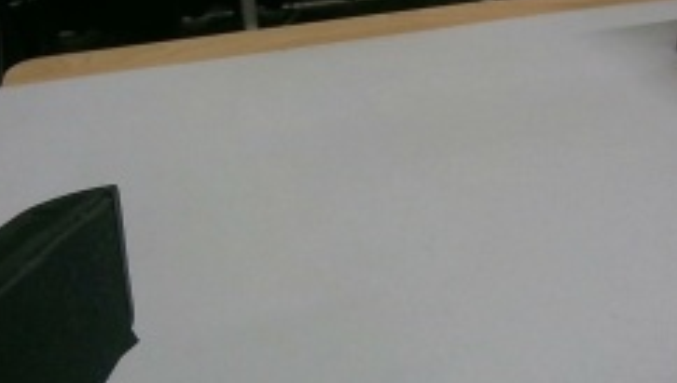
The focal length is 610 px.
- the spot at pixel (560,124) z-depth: 13.8 in.
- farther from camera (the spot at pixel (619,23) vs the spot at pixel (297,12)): The spot at pixel (297,12).
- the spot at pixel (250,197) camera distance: 11.9 in.
